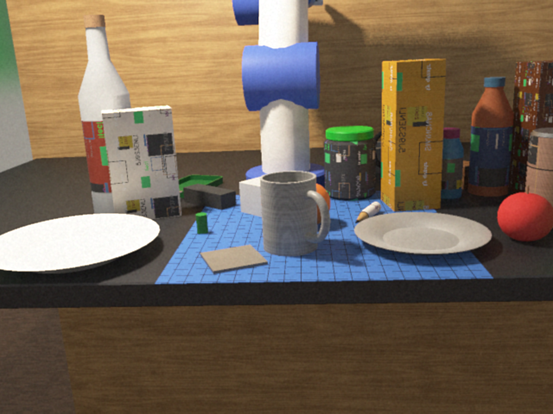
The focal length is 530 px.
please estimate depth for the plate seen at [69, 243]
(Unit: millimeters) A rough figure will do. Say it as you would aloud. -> Six hundred ninety-nine millimetres
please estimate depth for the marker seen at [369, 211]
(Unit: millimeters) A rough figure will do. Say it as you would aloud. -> Seven hundred forty-nine millimetres
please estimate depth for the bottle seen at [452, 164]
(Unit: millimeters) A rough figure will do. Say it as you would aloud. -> Eight hundred thirty-one millimetres
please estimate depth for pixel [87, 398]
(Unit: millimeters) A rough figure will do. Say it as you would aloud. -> One thousand six hundred thirteen millimetres
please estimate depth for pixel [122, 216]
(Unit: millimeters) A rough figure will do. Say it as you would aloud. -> Seven hundred fifty-five millimetres
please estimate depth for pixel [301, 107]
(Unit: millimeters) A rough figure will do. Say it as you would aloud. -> Eight hundred eighty-five millimetres
